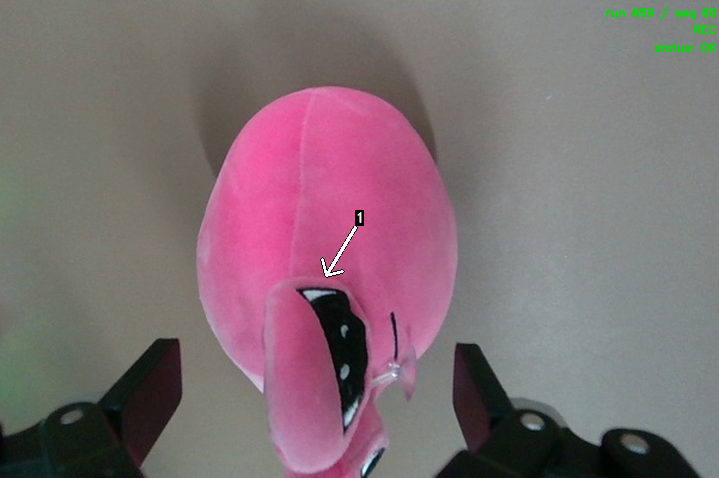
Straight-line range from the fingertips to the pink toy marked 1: 37 mm.
